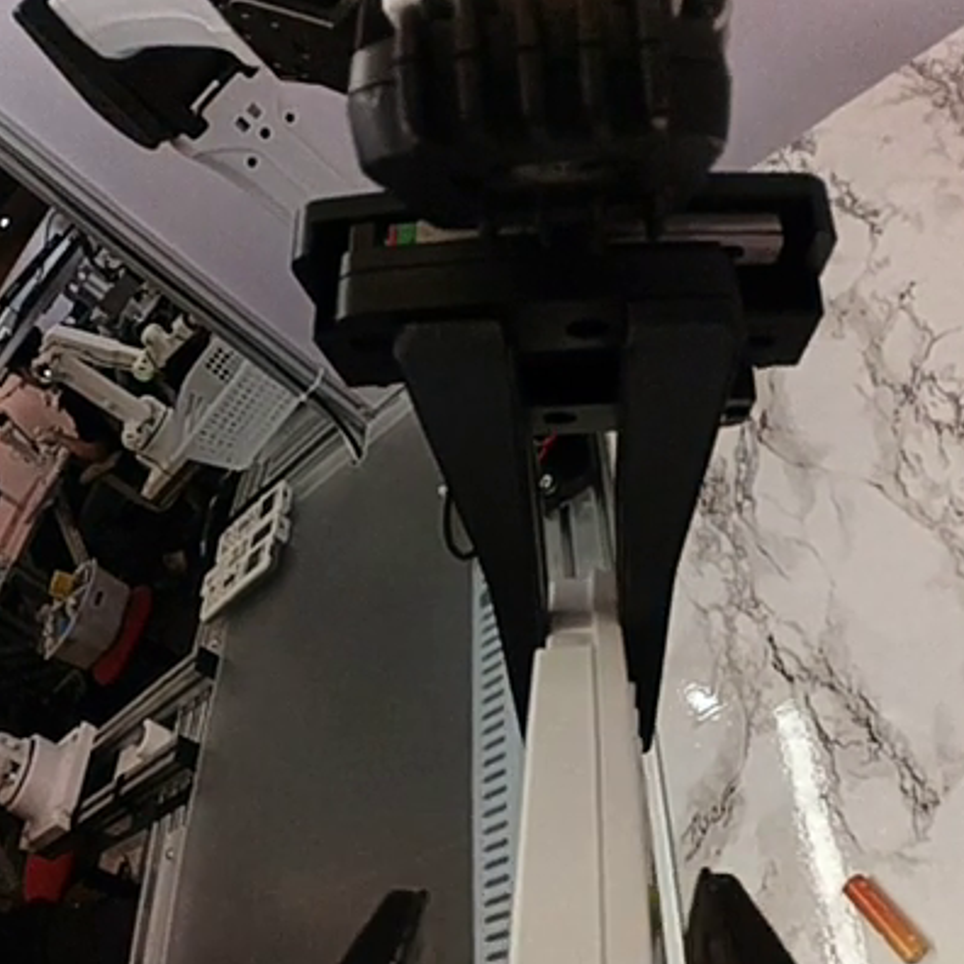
Q1. Assuming the fingertips can cover 450 millimeters in a straight line, is the orange battery close enough for them to reach? Return a boolean.
A1. true

Q2. Judging by the photo, is the remote control more to the left or more to the right than the orange battery?
A2. left

Q3. If the gripper picked up the remote control, would it bring it closer to the camera or farther from the camera to place it at the orange battery?
A3. farther

